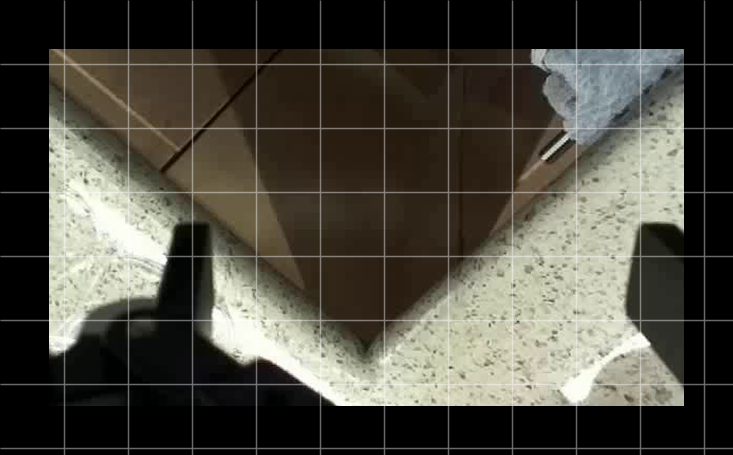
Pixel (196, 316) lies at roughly 0.13 meters from the camera.
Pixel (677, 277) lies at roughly 0.15 meters from the camera.
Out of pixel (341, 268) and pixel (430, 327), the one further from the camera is pixel (341, 268).
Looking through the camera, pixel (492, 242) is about 0.48 meters away.
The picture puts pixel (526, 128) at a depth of 0.69 meters.
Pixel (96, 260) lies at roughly 0.51 meters from the camera.
